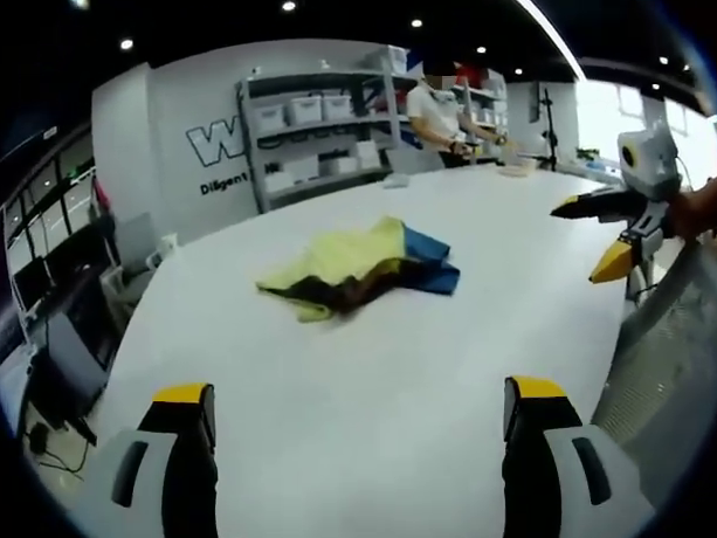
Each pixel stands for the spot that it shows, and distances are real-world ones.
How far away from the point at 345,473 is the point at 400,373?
11.4cm

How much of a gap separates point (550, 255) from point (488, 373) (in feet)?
1.043

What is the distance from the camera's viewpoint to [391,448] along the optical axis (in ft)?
0.528

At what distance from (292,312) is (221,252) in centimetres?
46.9

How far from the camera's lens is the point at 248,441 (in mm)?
173

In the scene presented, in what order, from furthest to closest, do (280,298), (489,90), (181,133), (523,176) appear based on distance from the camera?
(489,90)
(181,133)
(523,176)
(280,298)

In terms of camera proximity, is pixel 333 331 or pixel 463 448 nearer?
pixel 463 448

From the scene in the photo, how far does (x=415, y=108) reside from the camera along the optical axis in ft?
4.753

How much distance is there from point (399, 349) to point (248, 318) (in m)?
0.233

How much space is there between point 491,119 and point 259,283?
14.967 feet

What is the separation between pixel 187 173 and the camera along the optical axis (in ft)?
6.471

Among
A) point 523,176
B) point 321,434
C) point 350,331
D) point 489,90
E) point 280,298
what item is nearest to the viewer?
point 321,434

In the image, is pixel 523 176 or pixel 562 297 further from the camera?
pixel 523 176

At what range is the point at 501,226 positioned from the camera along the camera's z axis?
0.522m

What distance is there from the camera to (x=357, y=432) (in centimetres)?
18.0

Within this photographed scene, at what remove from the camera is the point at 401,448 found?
0.159 metres

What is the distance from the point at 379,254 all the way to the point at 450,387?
0.963ft

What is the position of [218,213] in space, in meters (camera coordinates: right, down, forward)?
(-1.487, -0.587, 2.290)

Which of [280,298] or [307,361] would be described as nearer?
[307,361]

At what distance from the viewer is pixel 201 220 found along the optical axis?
220.4 cm

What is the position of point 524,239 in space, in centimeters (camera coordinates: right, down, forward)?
(35.6, -6.5, 44.6)

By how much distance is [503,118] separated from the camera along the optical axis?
3.515 meters

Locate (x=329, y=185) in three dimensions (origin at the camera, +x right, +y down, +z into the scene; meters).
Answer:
(-0.340, -0.966, 2.752)
